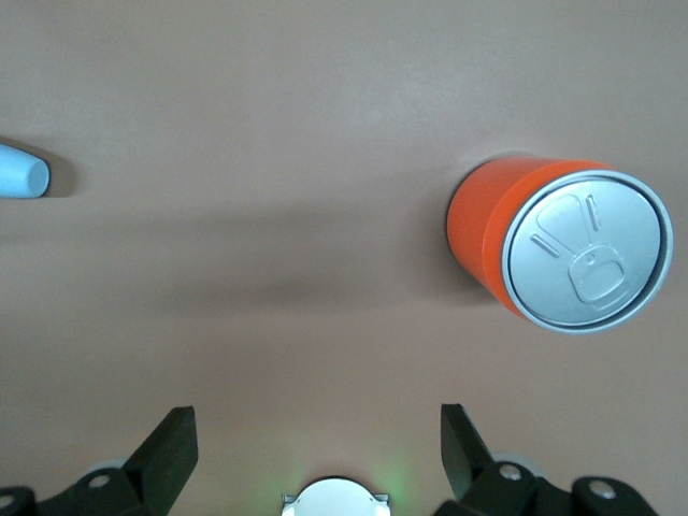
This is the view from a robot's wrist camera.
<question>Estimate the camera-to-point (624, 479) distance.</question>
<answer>I'd say 70 cm.</answer>
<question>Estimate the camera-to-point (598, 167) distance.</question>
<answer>I'd say 38 cm.</answer>
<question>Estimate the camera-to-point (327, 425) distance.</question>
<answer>I'd say 68 cm.</answer>
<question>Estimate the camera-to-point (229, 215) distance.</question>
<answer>I'd say 60 cm.</answer>
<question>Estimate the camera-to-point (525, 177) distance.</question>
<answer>I'd say 41 cm.</answer>
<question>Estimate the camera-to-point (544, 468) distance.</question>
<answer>I'd say 69 cm.</answer>
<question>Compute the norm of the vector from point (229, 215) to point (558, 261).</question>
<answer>43 cm or so.</answer>
